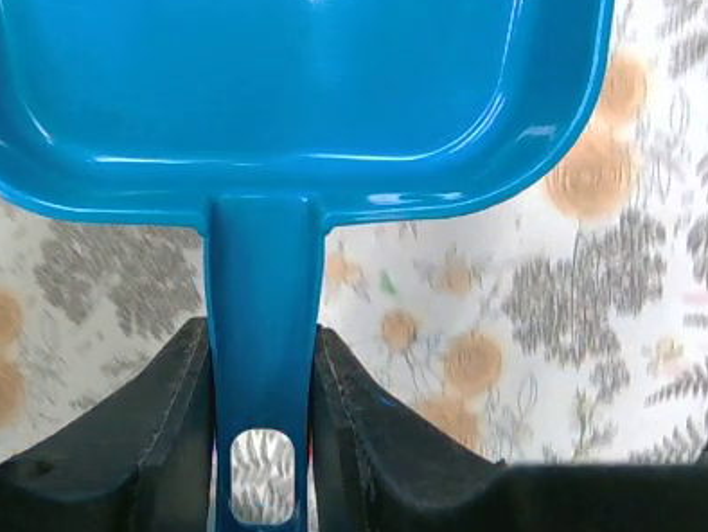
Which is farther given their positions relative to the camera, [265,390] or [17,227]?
[17,227]

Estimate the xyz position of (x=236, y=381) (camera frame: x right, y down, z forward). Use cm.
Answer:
(-2.1, 2.0, 12.3)

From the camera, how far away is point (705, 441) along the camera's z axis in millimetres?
358

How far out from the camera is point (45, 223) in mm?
352

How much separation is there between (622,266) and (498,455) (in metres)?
0.109

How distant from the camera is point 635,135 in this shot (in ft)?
1.139

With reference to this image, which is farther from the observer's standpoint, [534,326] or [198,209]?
[534,326]

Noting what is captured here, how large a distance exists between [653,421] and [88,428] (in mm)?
329

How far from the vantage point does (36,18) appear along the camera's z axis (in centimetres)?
12.4

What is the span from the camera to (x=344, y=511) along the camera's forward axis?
86 mm

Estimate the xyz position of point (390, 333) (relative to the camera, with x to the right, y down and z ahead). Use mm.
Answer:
(17, 33, 356)

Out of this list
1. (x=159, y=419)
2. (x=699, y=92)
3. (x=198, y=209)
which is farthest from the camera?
(x=699, y=92)

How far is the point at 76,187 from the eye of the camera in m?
0.122

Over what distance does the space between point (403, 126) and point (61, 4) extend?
0.223 ft

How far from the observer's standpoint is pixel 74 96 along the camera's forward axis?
0.419 ft

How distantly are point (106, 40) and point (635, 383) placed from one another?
308 mm

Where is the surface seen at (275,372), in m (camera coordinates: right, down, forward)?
(-0.014, 0.019, 0.124)

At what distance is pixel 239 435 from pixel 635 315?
27.6 centimetres

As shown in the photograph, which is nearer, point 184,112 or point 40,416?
point 184,112

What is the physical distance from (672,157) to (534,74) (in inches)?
9.69

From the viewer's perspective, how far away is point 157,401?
96 mm

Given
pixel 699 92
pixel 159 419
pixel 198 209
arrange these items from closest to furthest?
pixel 159 419
pixel 198 209
pixel 699 92

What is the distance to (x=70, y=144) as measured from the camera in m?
0.130
